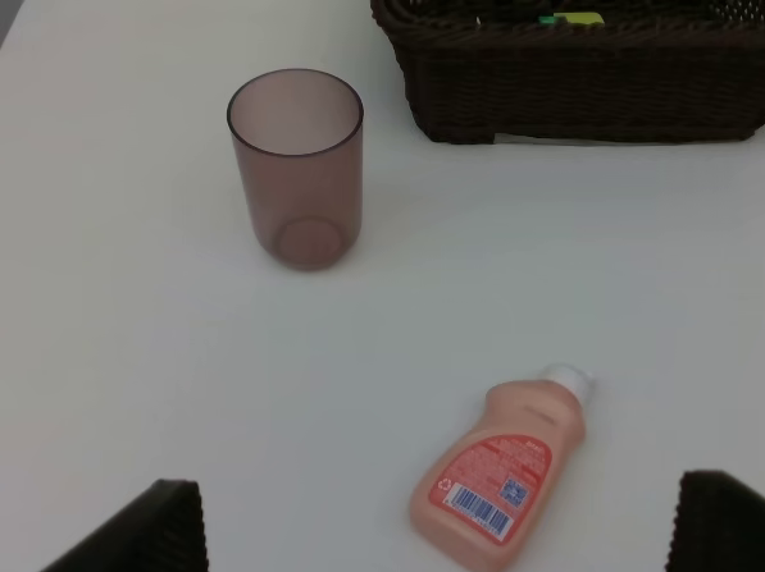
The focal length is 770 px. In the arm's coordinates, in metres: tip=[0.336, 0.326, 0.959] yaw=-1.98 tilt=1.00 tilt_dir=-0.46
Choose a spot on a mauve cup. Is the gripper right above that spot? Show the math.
Mauve cup: pixel (295, 120)
Spot straight below the gripper: below the image
Error right in the image ≈ -0.055 m
Error up in the image ≈ 0.292 m
Image right, in the arm's axes = (cos(yaw), sin(yaw)) = (cos(-1.98), sin(-1.98)) = (-0.398, -0.917)
Image up, in the arm's axes = (-sin(yaw), cos(yaw)) = (0.917, -0.398)
Move = error right × image right + error up × image up = -0.055 × (-0.398, -0.917) + 0.292 × (0.917, -0.398) = (0.290, -0.066) m
Goal = tip + move = (0.336, 0.326) + (0.290, -0.066) = (0.626, 0.260) m
Distance to move = √(0.290² + (-0.066)²) = 0.297 m
Lined up (within 0.02 m)? 0.297 ≥ 0.02, so no
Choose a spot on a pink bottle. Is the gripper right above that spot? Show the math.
Pink bottle: pixel (479, 499)
Spot straight below the gripper: below the image
Error right in the image ≈ 0.043 m
Error up in the image ≈ 0.084 m
Image right, in the arm's axes = (cos(yaw), sin(yaw)) = (cos(-1.98), sin(-1.98)) = (-0.398, -0.917)
Image up, in the arm's axes = (-sin(yaw), cos(yaw)) = (0.917, -0.398)
Move = error right × image right + error up × image up = 0.043 × (-0.398, -0.917) + 0.084 × (0.917, -0.398) = (0.060, -0.073) m
Goal = tip + move = (0.336, 0.326) + (0.060, -0.073) = (0.396, 0.253) m
Distance to move = √(0.060² + (-0.073)²) = 0.094 m
Lined up (within 0.02 m)? 0.094 ≥ 0.02, so no
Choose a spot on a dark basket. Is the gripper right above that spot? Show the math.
Dark basket: pixel (682, 71)
Spot straight below the gripper: below the image
Error right in the image ≈ 0.174 m
Error up in the image ≈ 0.343 m
Image right, in the arm's axes = (cos(yaw), sin(yaw)) = (cos(-1.98), sin(-1.98)) = (-0.398, -0.917)
Image up, in the arm's axes = (-sin(yaw), cos(yaw)) = (0.917, -0.398)
Move = error right × image right + error up × image up = 0.174 × (-0.398, -0.917) + 0.343 × (0.917, -0.398) = (0.245, -0.296) m
Goal = tip + move = (0.336, 0.326) + (0.245, -0.296) = (0.581, 0.030) m
Distance to move = √(0.245² + (-0.296)²) = 0.384 m
Lined up (within 0.02 m)? 0.384 ≥ 0.02, so no
